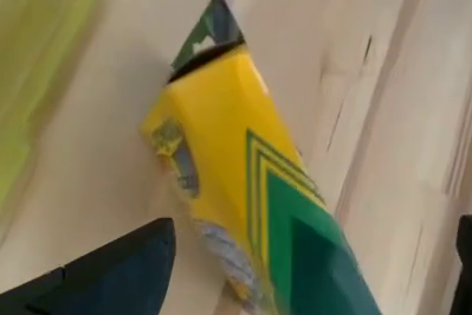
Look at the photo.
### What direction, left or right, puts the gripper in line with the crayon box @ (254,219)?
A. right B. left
B

